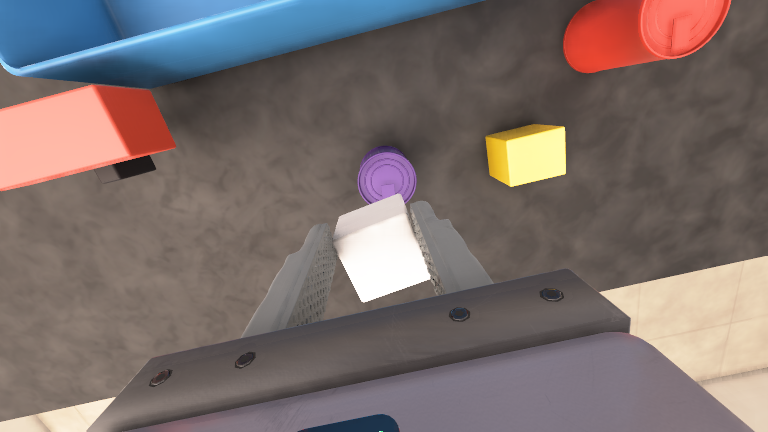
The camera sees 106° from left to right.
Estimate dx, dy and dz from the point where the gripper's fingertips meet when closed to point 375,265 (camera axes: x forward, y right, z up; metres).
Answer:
(0.001, 0.002, -0.022)

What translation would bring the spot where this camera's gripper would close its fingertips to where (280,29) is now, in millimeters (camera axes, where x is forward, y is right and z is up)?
(51, -76, 159)

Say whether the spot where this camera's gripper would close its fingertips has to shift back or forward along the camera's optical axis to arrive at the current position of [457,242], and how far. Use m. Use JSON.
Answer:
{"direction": "back", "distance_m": 0.066}

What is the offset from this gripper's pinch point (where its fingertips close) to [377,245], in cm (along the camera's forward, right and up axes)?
(-0.4, 0.3, -0.9)

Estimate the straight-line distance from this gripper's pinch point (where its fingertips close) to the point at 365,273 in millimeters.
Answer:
28

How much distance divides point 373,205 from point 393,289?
6.0 centimetres

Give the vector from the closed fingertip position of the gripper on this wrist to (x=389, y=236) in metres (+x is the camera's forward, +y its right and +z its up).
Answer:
(-0.006, 0.010, -0.004)

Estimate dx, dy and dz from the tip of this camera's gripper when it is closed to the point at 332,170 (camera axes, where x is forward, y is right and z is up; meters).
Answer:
(0.174, -0.056, 0.065)

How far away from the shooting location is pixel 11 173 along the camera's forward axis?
0.194 metres

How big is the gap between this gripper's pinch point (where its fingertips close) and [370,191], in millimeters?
132

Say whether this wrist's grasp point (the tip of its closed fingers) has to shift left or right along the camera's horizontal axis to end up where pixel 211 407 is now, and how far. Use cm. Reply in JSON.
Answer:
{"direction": "left", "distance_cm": 2.7}

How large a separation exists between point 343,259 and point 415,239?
4.7 centimetres

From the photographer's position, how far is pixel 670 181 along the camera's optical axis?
0.380m

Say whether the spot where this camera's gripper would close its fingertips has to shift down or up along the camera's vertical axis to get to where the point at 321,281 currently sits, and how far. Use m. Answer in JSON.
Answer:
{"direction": "down", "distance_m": 0.022}

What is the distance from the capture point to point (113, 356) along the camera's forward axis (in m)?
0.441

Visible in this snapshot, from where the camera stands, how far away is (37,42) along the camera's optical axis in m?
0.219

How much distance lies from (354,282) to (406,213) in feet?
0.187

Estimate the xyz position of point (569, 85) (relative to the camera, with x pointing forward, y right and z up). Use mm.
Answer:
(336, 212, 149)

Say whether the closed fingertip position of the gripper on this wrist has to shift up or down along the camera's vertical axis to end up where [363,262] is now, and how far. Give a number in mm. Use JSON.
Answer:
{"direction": "down", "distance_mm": 20}

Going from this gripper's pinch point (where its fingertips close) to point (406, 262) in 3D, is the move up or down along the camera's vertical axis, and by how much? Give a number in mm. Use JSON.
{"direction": "down", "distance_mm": 21}
